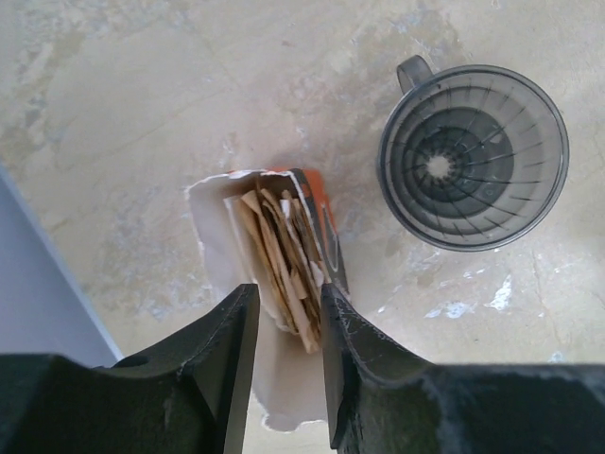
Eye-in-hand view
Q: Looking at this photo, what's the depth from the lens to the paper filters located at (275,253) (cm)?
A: 20.1 cm
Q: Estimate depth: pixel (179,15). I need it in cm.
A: 30.3 cm
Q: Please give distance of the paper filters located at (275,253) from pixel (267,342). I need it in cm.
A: 5.2 cm
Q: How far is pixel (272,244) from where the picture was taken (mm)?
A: 200 mm
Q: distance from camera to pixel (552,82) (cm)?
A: 27.3 cm
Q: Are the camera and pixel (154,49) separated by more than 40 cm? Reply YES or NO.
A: NO
